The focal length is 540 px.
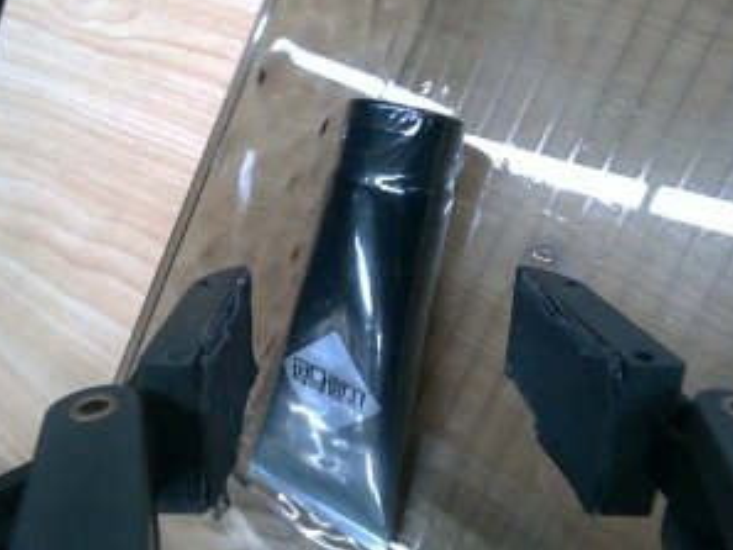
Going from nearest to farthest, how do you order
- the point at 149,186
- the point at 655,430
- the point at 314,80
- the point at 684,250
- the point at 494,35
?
the point at 655,430
the point at 684,250
the point at 494,35
the point at 314,80
the point at 149,186

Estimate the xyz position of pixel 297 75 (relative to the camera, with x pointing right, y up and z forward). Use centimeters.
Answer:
(-2.8, 8.0, 21.2)

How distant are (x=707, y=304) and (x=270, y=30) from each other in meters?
0.185

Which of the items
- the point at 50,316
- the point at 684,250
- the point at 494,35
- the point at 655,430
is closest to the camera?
the point at 655,430

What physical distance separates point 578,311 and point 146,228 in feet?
0.682

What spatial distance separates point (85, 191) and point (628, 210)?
0.239m

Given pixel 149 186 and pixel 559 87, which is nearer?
pixel 559 87

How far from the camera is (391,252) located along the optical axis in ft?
0.532

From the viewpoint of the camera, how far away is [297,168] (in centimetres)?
21.1

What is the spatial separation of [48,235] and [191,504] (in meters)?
0.248

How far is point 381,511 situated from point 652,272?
114 millimetres

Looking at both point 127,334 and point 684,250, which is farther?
point 127,334

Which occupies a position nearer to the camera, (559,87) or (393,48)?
(559,87)

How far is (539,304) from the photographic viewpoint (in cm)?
9.1

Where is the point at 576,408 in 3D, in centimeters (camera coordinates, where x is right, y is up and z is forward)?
(3.0, -1.9, 8.0)

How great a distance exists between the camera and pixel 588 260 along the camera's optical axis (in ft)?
0.557

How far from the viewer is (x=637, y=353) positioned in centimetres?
7.3

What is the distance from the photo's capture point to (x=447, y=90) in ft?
0.618

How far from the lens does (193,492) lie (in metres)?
0.072

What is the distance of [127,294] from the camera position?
0.803ft

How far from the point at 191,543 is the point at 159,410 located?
7.47 inches

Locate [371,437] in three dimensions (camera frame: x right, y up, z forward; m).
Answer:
(0.001, -0.053, 0.174)

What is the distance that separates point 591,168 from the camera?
17.0 centimetres
